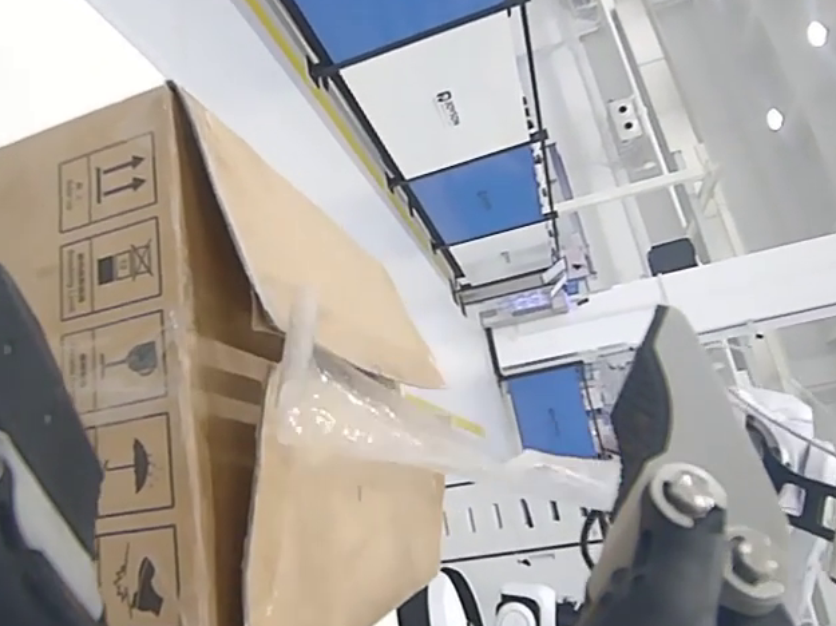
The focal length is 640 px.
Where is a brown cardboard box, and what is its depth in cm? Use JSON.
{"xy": [150, 240], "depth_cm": 24.6}
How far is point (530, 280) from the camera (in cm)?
644.6
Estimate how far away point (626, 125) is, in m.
7.089
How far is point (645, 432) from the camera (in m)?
0.098
